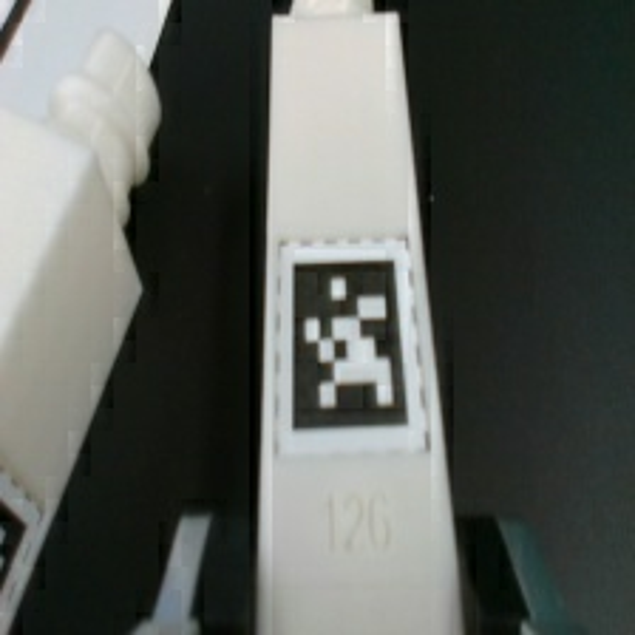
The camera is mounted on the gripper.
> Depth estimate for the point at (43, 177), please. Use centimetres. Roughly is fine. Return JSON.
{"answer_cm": 9}
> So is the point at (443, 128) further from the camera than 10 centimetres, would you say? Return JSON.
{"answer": true}
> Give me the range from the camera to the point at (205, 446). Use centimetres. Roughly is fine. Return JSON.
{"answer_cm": 11}
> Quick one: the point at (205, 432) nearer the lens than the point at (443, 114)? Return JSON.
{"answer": true}
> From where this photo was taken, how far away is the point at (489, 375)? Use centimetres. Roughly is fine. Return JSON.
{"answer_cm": 11}
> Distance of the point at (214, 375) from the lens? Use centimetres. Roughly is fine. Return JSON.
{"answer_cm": 11}
